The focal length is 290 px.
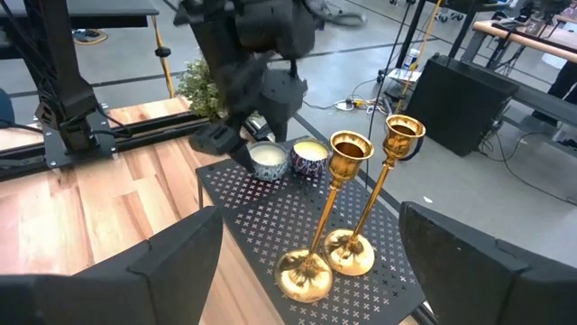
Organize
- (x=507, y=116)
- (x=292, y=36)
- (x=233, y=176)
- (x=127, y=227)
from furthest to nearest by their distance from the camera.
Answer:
(x=507, y=116) → (x=127, y=227) → (x=233, y=176) → (x=292, y=36)

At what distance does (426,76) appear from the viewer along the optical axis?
220.9 cm

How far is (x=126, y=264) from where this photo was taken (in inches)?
2.37

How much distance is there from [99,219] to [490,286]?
592 mm

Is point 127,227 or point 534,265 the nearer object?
point 534,265

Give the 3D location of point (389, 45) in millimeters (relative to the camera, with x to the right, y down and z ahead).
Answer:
(1431, -1629, 3993)

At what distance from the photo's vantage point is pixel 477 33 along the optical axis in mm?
2166

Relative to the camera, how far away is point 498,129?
2.374 m

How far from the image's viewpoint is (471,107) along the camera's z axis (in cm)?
206.4

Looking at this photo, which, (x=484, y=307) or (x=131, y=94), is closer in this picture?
(x=484, y=307)

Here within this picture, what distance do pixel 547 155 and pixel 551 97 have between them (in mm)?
802

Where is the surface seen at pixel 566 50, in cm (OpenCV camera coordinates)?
(174.7, -70.9, 180.5)

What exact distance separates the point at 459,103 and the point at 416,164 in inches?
21.37

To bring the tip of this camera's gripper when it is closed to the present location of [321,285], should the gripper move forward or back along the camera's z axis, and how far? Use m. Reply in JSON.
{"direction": "forward", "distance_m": 0.214}

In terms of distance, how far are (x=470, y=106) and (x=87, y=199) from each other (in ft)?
7.610

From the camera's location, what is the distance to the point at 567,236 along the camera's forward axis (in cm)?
177.9

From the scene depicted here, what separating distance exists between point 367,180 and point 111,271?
195.6 cm

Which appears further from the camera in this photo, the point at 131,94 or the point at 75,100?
the point at 131,94

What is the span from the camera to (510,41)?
6.711 ft

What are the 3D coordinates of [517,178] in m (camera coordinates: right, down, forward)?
(1.732, 0.104, 2.156)

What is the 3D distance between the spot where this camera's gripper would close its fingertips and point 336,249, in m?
0.270

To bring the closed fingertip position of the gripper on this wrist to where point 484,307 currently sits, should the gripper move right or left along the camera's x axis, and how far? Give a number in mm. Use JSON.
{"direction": "right", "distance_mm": 36}

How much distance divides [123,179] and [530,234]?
7.197ft

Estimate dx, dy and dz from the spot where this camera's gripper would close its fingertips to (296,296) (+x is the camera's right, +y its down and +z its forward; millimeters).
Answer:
(1, 124, 205)

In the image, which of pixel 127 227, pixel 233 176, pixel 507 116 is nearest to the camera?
pixel 233 176

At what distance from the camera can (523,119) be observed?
2.342 metres

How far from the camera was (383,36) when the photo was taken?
426.1cm
